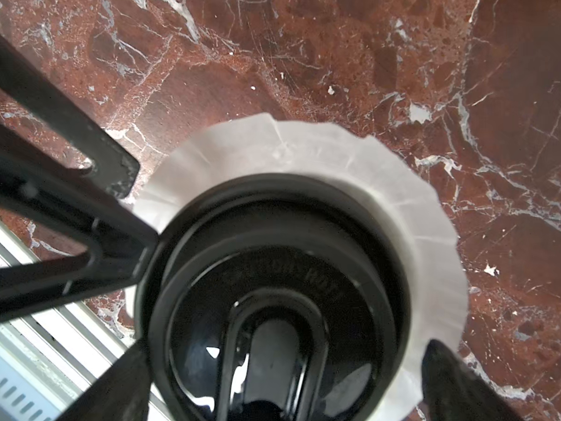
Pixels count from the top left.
Q1. Is the black round lid left or right of the gripper, and by how much?
A1. Left: 0.003 metres.

